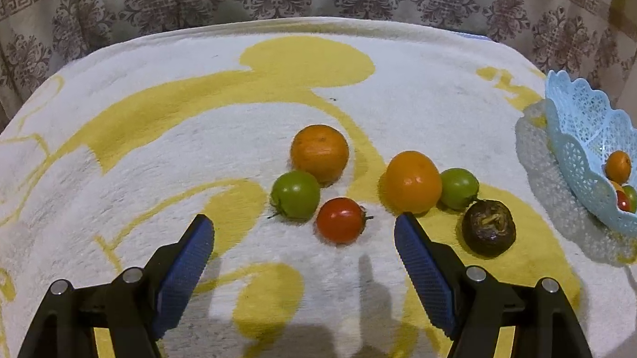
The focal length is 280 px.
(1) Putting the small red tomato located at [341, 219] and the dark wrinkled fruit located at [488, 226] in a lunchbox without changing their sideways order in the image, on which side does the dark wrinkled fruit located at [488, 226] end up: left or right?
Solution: right
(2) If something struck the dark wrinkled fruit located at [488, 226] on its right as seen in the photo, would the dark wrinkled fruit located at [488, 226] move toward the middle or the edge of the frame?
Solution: the middle
